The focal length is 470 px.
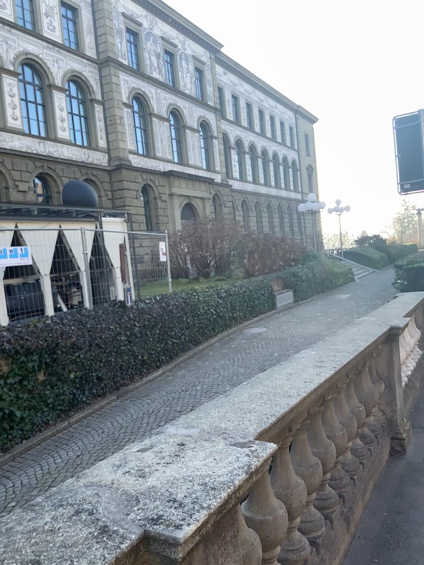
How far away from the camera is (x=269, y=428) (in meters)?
1.76

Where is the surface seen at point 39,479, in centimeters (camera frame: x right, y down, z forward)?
(-45, 53, 123)

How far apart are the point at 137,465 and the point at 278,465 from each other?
100 cm

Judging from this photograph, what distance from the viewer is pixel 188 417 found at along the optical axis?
64.0 inches

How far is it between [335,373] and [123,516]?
145 centimetres

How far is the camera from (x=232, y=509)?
4.30 ft

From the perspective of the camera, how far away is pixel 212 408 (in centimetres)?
168

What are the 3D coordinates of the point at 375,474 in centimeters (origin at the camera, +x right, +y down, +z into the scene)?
(114, 137, 327)

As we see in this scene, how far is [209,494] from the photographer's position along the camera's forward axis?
3.53ft

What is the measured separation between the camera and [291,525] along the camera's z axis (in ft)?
6.88

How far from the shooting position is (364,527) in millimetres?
2795

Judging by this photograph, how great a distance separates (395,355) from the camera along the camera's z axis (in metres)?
3.91

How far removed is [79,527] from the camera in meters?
0.96

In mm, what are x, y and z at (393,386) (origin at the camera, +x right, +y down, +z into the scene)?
(1486, 898, 3861)
